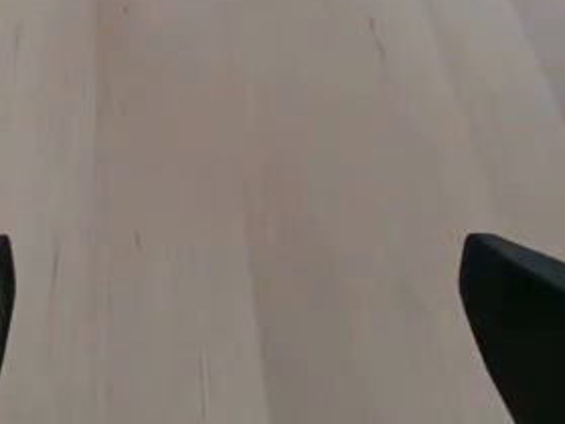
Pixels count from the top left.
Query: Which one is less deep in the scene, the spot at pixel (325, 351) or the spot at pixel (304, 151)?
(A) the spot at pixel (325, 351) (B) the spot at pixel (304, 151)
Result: (A) the spot at pixel (325, 351)
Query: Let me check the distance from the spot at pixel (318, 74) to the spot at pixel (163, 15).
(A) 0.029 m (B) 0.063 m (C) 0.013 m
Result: (B) 0.063 m
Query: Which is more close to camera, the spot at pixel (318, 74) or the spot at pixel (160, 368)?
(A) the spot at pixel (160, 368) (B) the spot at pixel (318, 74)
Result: (A) the spot at pixel (160, 368)
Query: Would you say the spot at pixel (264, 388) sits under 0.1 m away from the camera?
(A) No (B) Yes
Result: (A) No
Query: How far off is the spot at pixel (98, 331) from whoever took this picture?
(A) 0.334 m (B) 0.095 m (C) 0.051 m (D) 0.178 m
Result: (D) 0.178 m
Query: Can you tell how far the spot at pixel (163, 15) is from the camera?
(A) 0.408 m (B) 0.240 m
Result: (B) 0.240 m
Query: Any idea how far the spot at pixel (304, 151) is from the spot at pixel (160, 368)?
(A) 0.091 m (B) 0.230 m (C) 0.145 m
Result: (A) 0.091 m
